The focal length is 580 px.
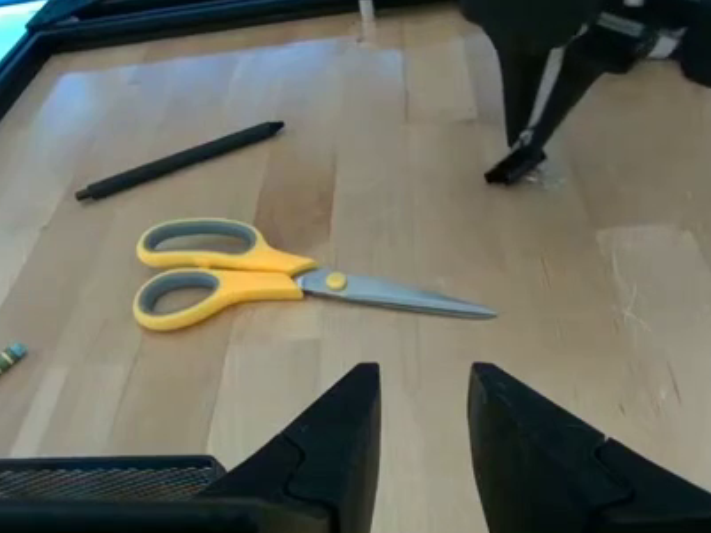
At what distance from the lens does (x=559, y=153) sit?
13.54 inches

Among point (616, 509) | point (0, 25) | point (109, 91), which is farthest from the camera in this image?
point (0, 25)

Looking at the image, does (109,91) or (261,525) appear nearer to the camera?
(261,525)

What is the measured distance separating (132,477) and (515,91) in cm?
24.9

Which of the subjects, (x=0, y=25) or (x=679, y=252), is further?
(x=0, y=25)

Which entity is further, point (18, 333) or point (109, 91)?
point (109, 91)

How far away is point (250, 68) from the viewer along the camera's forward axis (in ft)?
1.581

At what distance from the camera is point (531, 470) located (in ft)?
0.239

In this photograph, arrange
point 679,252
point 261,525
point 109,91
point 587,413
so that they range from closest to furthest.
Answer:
1. point 261,525
2. point 587,413
3. point 679,252
4. point 109,91

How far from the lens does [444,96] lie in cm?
40.7

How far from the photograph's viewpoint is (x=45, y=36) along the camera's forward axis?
0.555 metres

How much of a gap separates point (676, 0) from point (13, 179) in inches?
16.70

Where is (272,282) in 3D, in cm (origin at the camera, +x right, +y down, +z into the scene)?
(-4.3, 0.8, 29.7)

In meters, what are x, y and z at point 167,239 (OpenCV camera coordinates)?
(-0.108, -0.015, 0.334)

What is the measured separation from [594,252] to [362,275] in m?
0.119

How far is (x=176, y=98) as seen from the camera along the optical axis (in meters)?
0.466

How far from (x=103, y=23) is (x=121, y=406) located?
1.397 ft

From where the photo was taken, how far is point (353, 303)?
290mm

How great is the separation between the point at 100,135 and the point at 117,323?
200mm

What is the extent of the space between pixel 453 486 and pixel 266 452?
0.169 m

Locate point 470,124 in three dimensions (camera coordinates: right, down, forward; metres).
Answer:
(0.076, -0.093, 0.379)

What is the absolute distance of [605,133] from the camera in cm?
35.1

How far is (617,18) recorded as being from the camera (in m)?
0.249
